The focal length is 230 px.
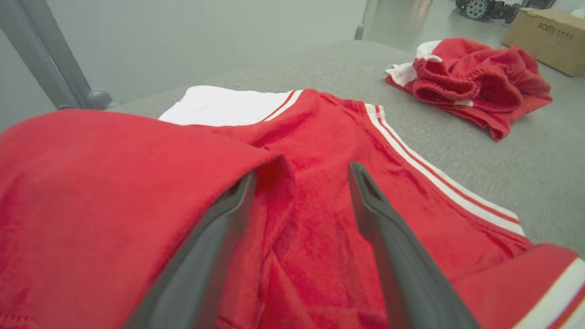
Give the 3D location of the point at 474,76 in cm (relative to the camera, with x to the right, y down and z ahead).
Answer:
(20.4, -9.9, 24.9)

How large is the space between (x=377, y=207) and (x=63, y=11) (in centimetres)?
58.1

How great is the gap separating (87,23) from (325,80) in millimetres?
455

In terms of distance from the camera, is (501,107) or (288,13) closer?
(501,107)

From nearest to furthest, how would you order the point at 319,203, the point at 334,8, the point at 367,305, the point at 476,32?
the point at 367,305 → the point at 319,203 → the point at 334,8 → the point at 476,32

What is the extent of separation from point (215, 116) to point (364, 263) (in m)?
0.177

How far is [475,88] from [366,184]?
0.231 metres

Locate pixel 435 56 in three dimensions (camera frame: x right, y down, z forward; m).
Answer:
(0.157, -0.119, 0.246)

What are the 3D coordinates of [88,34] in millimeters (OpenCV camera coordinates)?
(-382, -242, 410)

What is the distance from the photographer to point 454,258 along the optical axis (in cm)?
14.0

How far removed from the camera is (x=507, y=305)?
10.5cm

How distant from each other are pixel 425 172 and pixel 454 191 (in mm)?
24

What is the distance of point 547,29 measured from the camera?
4.556 feet

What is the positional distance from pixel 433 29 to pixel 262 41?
2.125 metres

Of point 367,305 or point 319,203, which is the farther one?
point 319,203

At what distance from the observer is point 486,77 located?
247mm

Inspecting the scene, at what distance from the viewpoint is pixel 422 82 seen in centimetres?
25.5

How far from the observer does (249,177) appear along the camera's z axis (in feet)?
0.297

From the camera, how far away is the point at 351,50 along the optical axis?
0.405 metres

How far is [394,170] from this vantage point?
0.186 meters

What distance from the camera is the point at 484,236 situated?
6.20 inches

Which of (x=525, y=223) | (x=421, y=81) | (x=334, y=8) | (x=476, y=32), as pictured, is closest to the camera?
(x=525, y=223)
